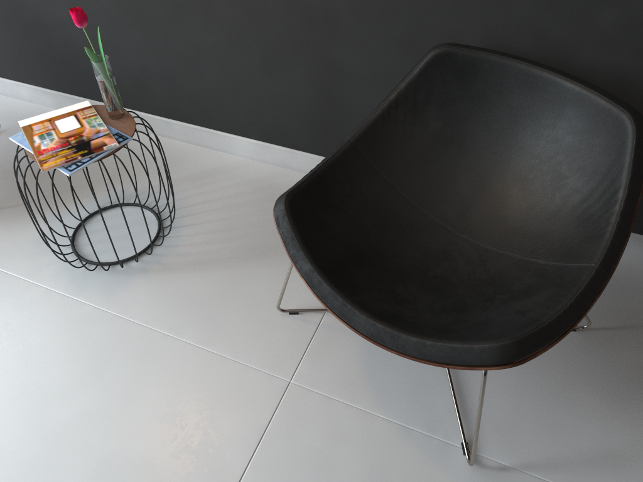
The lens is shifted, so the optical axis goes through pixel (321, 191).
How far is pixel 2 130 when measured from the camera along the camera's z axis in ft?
8.15

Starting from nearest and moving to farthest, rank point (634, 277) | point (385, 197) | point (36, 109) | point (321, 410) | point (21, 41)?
point (321, 410), point (385, 197), point (634, 277), point (21, 41), point (36, 109)

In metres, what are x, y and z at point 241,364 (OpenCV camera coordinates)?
(-0.23, 0.49, 1.58)

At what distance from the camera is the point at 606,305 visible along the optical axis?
172cm

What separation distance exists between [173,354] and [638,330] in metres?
1.37

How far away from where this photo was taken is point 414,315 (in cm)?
130

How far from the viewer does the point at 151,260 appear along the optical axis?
1879mm

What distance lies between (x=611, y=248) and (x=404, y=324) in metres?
0.49

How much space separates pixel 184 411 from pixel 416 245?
0.76 m

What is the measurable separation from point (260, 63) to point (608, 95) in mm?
1137

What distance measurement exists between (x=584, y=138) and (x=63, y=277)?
163 centimetres

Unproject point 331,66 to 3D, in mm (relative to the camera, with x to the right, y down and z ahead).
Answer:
(33, -424, 1876)

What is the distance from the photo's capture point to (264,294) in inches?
69.6

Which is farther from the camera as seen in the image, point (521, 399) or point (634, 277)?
point (634, 277)

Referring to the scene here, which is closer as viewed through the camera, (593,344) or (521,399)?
(521,399)

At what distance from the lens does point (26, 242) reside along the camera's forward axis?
195cm

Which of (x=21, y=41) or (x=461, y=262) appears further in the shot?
(x=21, y=41)

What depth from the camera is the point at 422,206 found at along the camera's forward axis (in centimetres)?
160

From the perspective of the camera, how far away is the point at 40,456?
139 centimetres

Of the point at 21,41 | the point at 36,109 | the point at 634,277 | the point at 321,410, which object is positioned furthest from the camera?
the point at 36,109

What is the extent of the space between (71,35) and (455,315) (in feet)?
6.25

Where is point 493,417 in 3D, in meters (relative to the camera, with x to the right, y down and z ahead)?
(0.45, 0.59, 1.45)

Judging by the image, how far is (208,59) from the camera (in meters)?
2.07
